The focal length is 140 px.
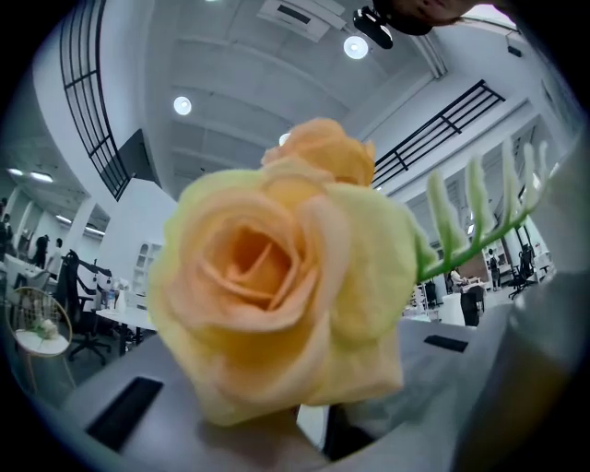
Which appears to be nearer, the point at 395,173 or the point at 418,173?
the point at 418,173

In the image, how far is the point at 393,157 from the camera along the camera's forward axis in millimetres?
2591

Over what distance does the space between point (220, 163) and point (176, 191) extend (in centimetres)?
322.2

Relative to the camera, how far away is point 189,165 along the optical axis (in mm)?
5279

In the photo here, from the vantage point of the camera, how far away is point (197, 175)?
19.149ft

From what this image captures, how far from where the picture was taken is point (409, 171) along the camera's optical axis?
6.696 feet

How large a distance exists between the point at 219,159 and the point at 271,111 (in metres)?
3.161

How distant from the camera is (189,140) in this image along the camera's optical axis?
14.045ft

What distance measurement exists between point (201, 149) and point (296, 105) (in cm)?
427.2

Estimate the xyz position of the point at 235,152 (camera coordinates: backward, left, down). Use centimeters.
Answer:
(-524.6, 259.6, -347.7)

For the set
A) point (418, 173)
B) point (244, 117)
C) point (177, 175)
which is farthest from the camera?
point (177, 175)

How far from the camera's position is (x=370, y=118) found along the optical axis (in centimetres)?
323.1

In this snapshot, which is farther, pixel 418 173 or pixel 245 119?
pixel 245 119

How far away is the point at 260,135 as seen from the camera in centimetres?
474.0

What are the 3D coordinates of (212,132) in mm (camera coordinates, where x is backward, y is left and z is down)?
(-4258, 3255, -3948)

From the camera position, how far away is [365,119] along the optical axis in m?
3.346

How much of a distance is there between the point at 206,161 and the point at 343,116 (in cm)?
602.4
